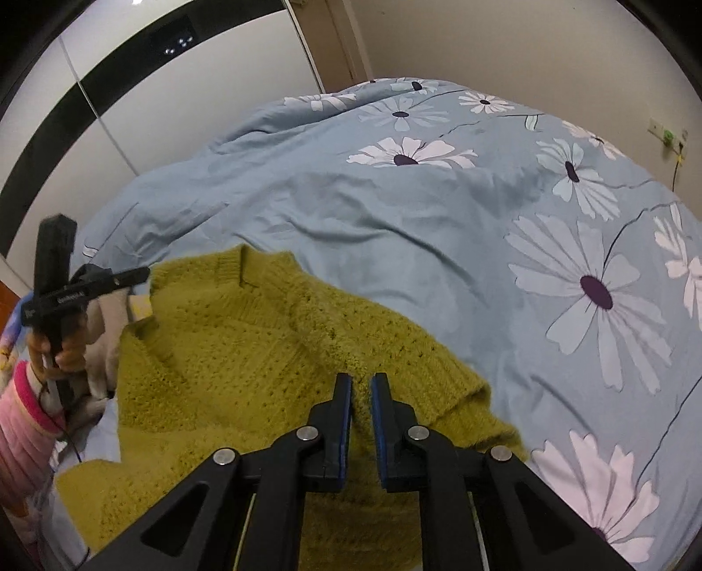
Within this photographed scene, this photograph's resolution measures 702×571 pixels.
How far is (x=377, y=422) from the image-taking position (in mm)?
85

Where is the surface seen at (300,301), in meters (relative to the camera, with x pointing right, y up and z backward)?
(-0.032, 0.003, -0.161)

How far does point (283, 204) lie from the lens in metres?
0.296

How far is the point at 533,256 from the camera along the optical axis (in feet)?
0.785

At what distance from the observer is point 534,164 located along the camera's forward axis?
0.297 metres

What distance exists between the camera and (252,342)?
0.169 m

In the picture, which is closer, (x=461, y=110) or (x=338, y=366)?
(x=338, y=366)

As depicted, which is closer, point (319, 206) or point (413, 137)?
point (319, 206)

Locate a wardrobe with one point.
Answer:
(87,97)

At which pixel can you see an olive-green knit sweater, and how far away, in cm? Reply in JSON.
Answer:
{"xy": [246, 364], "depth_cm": 16.1}

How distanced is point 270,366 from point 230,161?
1.975ft

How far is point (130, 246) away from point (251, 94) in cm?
97.9

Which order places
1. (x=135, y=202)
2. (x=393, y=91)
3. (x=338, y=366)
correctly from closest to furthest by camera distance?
(x=338, y=366) < (x=135, y=202) < (x=393, y=91)

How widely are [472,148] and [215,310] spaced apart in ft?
1.426

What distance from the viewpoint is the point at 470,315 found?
19.4cm

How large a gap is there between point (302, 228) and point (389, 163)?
0.226m

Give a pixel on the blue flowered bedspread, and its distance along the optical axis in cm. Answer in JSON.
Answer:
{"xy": [394, 229], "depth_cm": 21.4}

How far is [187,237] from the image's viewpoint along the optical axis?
41.9cm

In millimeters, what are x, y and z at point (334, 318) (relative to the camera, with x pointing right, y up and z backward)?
(-10, -7, -151)

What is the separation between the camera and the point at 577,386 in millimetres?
171
